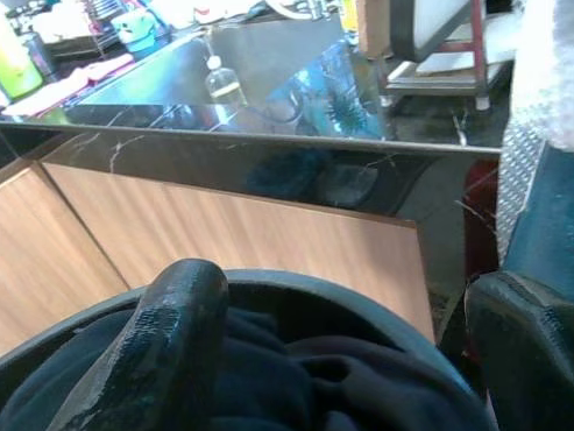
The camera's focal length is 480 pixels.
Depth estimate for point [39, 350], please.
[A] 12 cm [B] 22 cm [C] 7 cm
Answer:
[B]
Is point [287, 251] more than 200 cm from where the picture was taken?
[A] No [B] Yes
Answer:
[A]
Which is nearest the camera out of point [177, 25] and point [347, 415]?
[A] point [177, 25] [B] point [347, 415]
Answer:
[B]
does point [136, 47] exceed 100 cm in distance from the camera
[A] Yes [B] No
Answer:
[A]
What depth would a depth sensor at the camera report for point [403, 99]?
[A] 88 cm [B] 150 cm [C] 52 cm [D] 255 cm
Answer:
[C]
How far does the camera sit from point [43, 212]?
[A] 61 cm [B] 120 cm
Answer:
[B]
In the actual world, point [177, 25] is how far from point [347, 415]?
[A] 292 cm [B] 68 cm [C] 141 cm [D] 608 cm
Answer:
[C]
